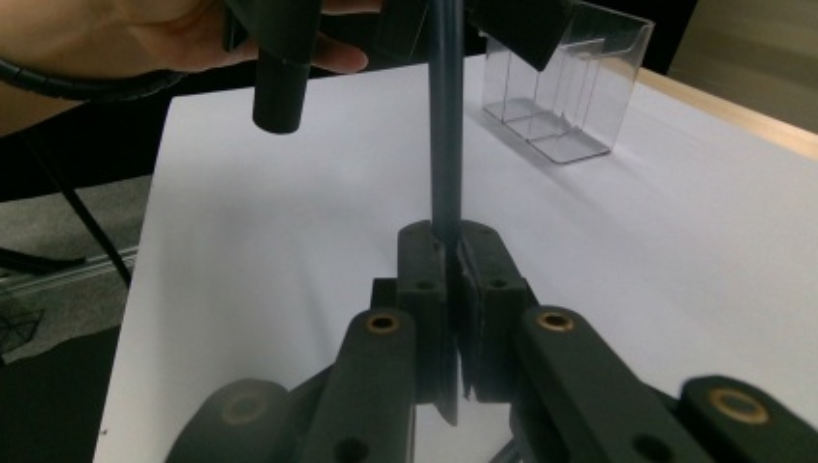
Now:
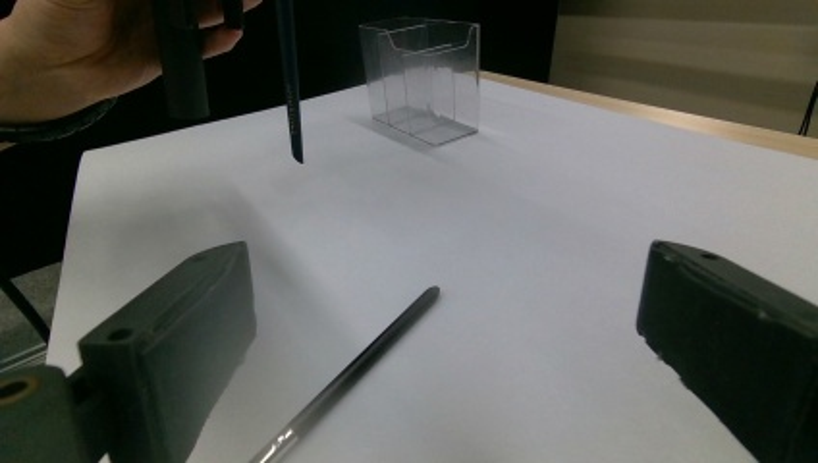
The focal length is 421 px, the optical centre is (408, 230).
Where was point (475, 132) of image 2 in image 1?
[608, 152]
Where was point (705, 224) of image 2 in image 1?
out of view
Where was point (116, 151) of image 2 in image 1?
[205, 101]
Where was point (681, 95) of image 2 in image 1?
out of view
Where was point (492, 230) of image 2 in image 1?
[631, 311]
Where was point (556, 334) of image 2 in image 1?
out of view
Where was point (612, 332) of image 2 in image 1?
out of view
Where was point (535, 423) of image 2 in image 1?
out of view
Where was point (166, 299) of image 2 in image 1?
on the gripper
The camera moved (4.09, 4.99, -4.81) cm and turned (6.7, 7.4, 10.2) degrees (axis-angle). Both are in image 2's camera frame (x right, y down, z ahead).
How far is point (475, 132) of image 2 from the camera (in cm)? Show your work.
Same point in image 1: (608, 152)
Lens distortion: small
Corrected for the turn = (608, 152) rotated by (-6.7, -7.4, -10.2) degrees = (531, 177)
Disparity in x = 531 - 475 = 56 px
Pixels from centre = 531 - 408 = 123 px
Depth = (focal length · move right - pixels from centre · move ahead) / disparity = (421 · 4.09 - 123 · (-4.81)) / 56 = (1721.89 - (-591.63)) / 56 = 2313.52 / 56 = 41.3 cm
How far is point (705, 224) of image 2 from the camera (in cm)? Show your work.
Same point in image 1: out of view, so can't triangulate
Depth ≈ 25.9 cm
